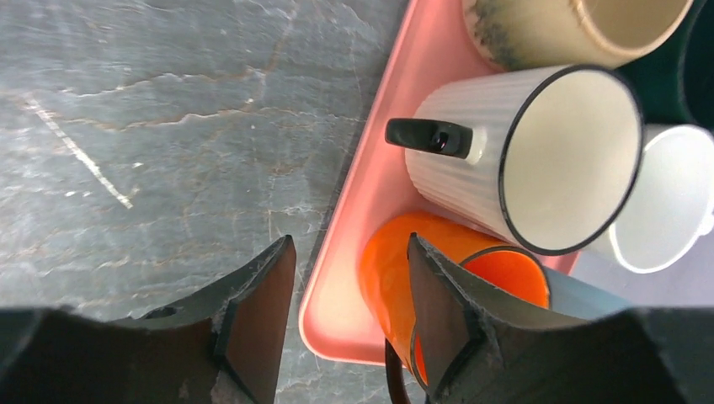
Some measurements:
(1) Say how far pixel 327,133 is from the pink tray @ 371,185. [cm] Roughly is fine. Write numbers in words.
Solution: Five centimetres
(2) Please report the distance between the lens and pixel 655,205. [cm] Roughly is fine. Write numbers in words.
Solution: Twenty-three centimetres
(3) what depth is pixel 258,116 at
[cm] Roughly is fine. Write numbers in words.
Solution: Twenty-one centimetres
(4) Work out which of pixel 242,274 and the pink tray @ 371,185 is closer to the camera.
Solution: Pixel 242,274
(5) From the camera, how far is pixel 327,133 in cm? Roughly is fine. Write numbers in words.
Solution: Twenty-two centimetres
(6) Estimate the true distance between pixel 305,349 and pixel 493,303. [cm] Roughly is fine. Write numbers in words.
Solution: Twenty centimetres
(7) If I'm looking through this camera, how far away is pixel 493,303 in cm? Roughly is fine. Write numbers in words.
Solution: Eight centimetres
